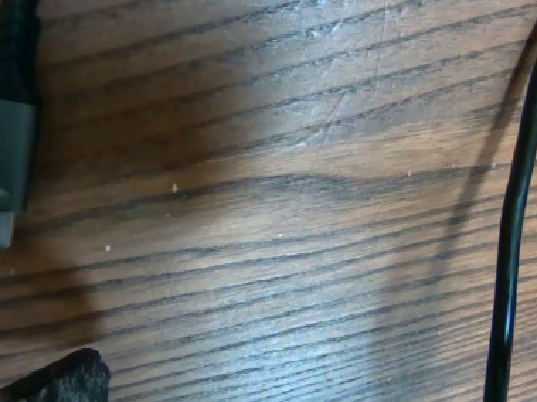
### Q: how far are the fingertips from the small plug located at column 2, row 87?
Estimated at 82 mm.

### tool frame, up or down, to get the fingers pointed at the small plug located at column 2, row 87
Shift up.

